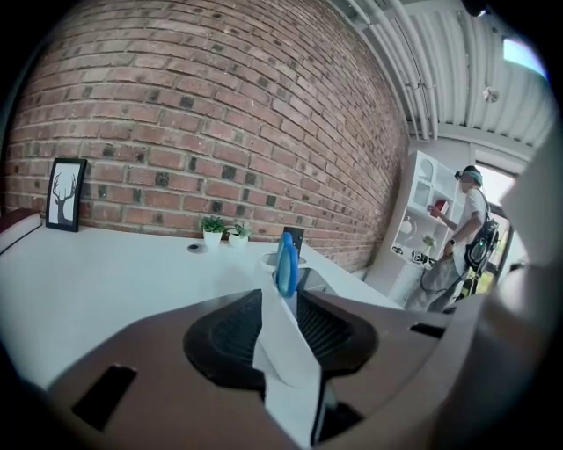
Say the depth of the point at (229, 133). Answer in millimeters. Answer in a sentence. Answer: The camera is 354 millimetres from the point at (229, 133).
How much distance separates the camera from the scissors @ (286, 261)? Answer in millimeters. Tell me briefly. Answer: About 134 millimetres.
Could you check if the point at (356, 265) is closer to the camera than 700 millimetres? Yes or no? Answer: No.
I'd like the distance from the camera to the point at (300, 204). Answer in millimeters. Answer in a sentence. Answer: The depth is 608 millimetres.
How far off is the point at (360, 118) from whoever took this picture? Answer in millimeters. Tell me briefly. Answer: About 656 millimetres.
What is the distance between the scissors @ (286, 261) and the point at (360, 118), measured point to point? Answer in millimeters. Tell me briefly. Answer: Roughly 1041 millimetres.
How far from the camera would you say the point at (368, 230) is? Answer in millimeters. Tell me briefly. Answer: 1235 millimetres from the camera.
Find the distance between the point at (362, 293) and the camera. Answer in millimeters. Tell me briefly. Answer: Somewhere near 342 millimetres.
